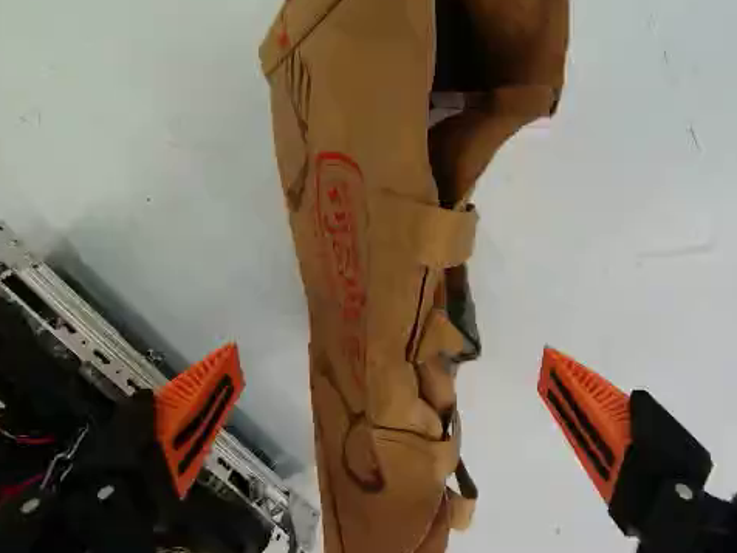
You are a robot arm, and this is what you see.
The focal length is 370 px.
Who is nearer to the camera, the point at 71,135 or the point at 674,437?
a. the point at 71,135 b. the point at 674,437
b
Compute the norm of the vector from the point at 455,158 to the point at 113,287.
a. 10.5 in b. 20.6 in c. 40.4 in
b
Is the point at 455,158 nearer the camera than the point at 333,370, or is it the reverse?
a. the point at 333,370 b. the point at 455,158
b
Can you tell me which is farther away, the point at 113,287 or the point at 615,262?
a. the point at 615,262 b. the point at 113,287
b
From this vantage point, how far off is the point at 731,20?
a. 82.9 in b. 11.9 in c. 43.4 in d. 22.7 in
b
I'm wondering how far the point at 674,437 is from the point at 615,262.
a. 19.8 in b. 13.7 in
b
